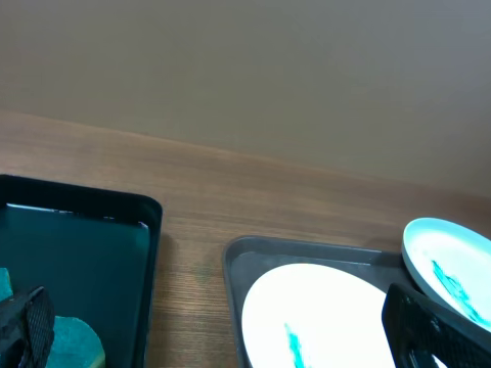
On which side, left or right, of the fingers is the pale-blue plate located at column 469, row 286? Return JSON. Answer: {"answer": "right"}
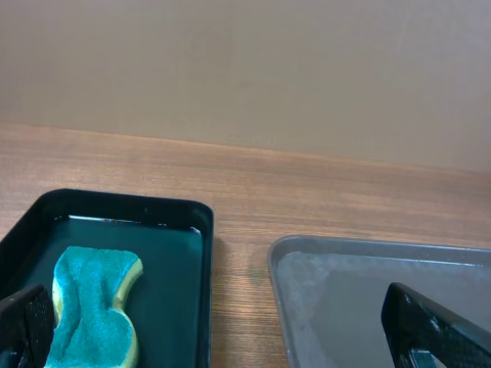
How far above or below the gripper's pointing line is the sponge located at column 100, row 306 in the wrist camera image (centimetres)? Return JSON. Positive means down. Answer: {"down_cm": 12}
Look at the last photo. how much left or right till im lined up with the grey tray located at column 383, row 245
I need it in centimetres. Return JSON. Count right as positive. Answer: {"right_cm": 19}
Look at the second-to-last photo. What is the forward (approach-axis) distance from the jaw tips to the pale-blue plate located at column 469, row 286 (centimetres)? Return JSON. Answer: {"answer_cm": 24}
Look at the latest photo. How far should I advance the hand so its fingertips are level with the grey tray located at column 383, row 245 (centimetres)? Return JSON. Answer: {"answer_cm": 24}
